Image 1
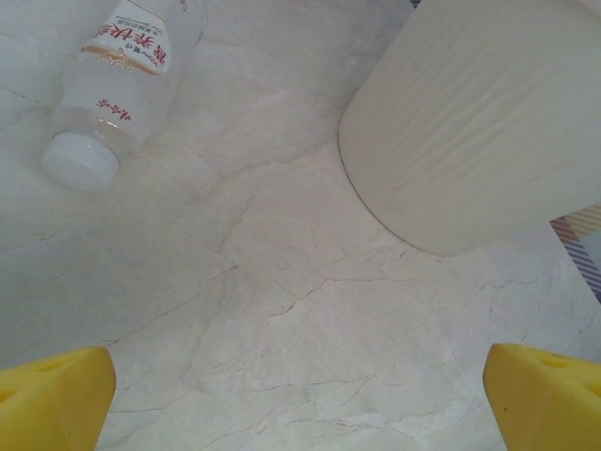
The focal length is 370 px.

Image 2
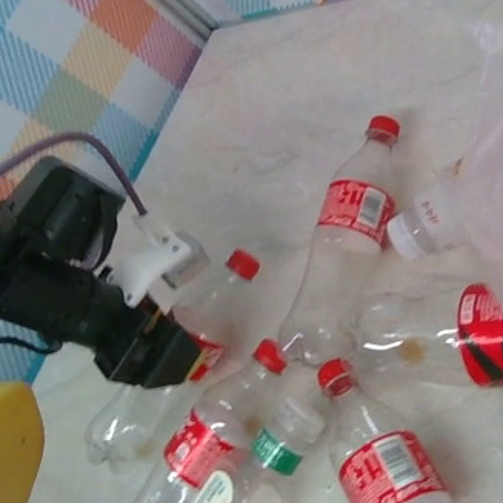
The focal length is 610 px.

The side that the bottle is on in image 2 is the right.
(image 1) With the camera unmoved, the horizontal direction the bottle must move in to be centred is right.
